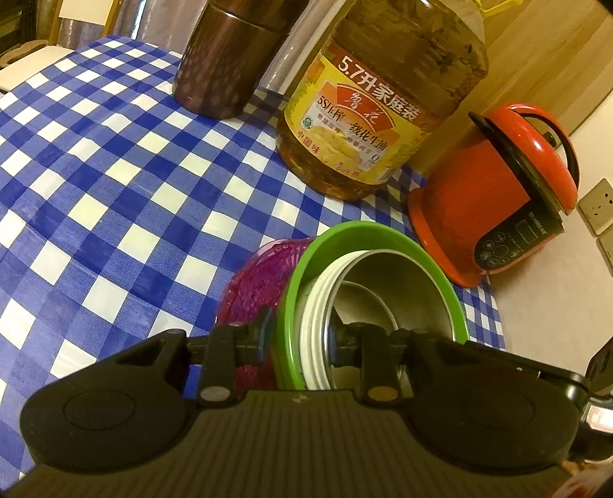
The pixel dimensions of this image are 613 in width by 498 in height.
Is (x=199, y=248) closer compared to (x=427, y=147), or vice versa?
(x=199, y=248)

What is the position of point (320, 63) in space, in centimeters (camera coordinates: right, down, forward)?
(2.3, -19.1, 26.2)

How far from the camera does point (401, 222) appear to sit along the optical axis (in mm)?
413

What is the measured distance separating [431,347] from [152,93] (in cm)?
39.2

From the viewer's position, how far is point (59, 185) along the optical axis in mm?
181

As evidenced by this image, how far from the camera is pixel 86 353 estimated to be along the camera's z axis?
140 mm

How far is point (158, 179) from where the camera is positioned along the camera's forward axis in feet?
0.797

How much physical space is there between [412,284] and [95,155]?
298 millimetres

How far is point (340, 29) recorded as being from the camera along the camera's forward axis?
0.234 metres

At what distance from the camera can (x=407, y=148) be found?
0.965ft

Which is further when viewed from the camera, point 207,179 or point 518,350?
point 518,350

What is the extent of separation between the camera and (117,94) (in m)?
0.268

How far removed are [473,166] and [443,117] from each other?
96 millimetres

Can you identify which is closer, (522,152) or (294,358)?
(294,358)

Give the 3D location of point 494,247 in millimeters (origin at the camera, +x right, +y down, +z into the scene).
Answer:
(266, 7, 324)

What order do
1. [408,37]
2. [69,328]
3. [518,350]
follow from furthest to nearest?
[518,350], [408,37], [69,328]

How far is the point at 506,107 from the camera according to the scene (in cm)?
29.4

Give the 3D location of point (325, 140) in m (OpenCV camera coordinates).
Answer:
(0.028, -0.111, 0.294)

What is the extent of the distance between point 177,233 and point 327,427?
0.700 feet

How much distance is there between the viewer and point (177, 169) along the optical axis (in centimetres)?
26.1

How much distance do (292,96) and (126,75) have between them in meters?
0.240

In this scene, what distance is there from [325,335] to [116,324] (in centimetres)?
14.5

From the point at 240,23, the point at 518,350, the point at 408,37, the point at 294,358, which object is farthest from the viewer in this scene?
the point at 518,350
